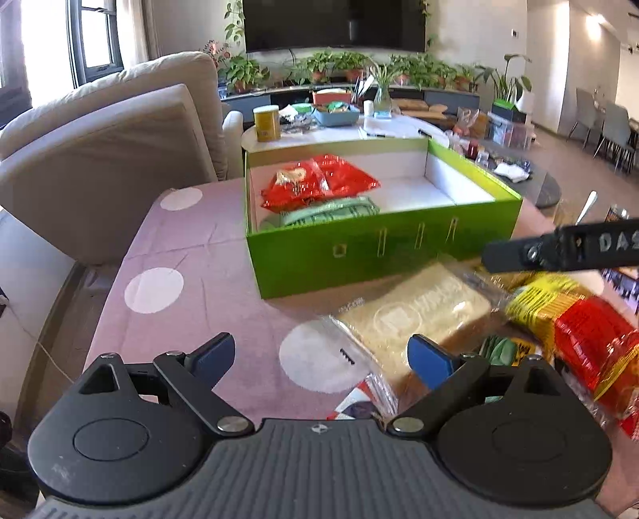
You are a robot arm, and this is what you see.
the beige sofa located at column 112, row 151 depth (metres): 0.422
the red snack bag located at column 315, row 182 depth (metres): 0.314
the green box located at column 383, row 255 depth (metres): 0.257
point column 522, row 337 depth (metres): 0.199
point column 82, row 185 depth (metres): 0.456
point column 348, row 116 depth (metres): 1.010
